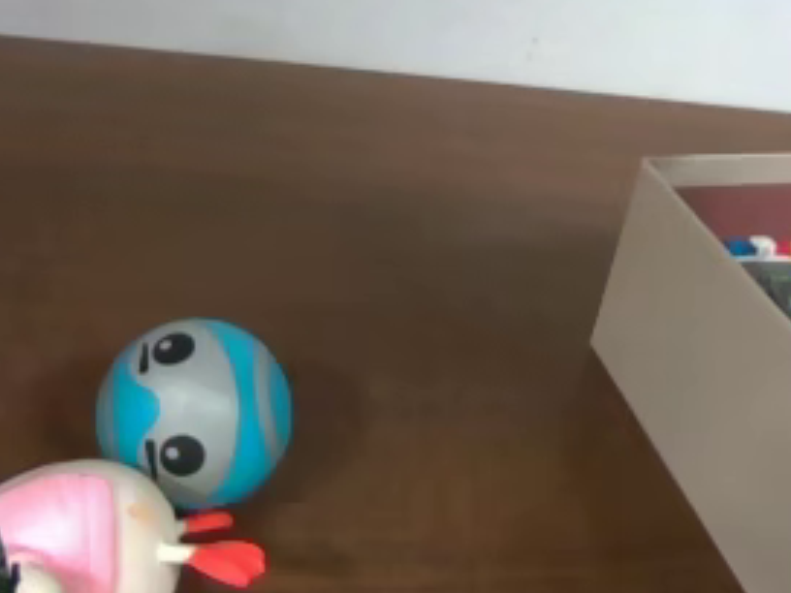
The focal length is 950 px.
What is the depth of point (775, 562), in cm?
29.3
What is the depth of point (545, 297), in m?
0.435
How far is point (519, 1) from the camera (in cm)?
61.6
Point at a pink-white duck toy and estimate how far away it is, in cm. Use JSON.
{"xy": [91, 527], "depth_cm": 23.4}
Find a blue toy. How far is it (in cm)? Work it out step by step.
Location: (193, 417)
Edges: (119, 354), (275, 462)
Size in the image = sqrt((275 - 119)^2 + (462 - 354)^2) = 190 px
Physical size: about 5.6 cm
Depth = focal length * physical size / size in the image = 950 * 5.6 / 190 = 28.0 cm
